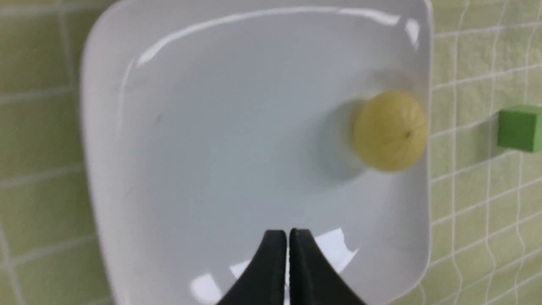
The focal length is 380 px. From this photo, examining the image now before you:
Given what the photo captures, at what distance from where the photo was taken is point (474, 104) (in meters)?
0.343

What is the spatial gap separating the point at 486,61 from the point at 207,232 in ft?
0.927

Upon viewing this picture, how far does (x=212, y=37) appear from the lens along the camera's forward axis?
0.733 ft

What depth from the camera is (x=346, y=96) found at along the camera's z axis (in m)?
0.274

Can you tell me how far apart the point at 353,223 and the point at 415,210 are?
0.198 ft

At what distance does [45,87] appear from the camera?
0.201m

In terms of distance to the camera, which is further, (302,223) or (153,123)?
(302,223)

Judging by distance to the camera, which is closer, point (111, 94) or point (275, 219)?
point (111, 94)

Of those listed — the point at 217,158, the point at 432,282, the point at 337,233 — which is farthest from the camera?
the point at 432,282

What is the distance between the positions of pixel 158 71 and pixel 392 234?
221 millimetres

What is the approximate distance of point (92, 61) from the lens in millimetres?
196

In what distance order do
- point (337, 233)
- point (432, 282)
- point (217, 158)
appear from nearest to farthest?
1. point (217, 158)
2. point (337, 233)
3. point (432, 282)

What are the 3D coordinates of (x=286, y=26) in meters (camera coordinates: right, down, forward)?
(0.008, -0.082, 0.241)

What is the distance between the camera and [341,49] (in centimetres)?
26.4

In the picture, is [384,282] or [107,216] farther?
[384,282]

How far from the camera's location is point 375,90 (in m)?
0.284

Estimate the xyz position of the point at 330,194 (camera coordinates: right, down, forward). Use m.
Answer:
(0.043, 0.028, 0.283)

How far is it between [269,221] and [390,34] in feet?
0.524

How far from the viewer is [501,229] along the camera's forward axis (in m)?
0.389

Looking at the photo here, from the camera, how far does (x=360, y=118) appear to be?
27.9 cm

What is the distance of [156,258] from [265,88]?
12.5 cm

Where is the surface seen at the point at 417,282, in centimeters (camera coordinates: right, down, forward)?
(12.4, 10.8, 33.1)

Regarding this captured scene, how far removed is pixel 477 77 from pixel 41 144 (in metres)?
0.337
